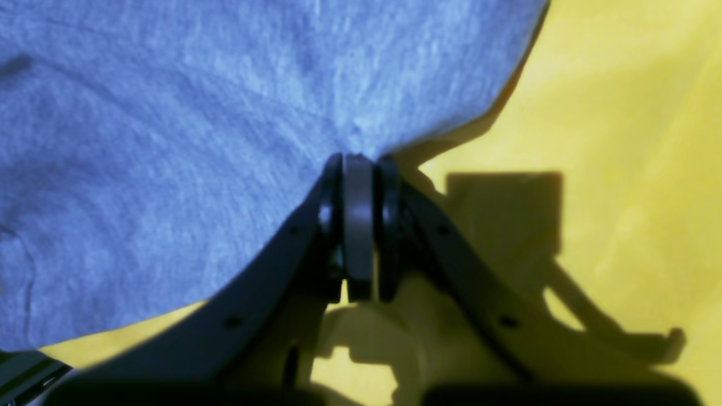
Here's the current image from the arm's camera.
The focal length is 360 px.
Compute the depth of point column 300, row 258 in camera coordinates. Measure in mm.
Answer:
Approx. 76 mm.
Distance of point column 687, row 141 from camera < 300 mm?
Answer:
Yes.
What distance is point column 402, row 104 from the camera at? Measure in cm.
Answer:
Approx. 11.2 cm.
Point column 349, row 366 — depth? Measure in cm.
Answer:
Approx. 15.7 cm.
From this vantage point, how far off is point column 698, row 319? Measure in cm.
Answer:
Approx. 13.1 cm.
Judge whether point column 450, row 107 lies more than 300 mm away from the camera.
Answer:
No.
